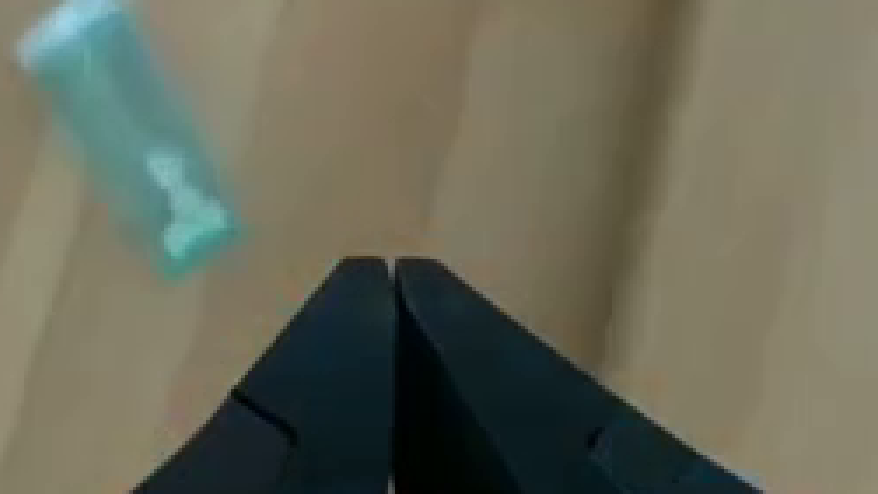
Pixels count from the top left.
Prompt: Does the teal bottle have to shift right or left so it's in the horizontal middle of the photo?
(A) left (B) right
Response: (B) right

Prompt: Is the 56 mm opening of the gripper wide enough for the teal bottle?
(A) No (B) Yes
Response: (B) Yes

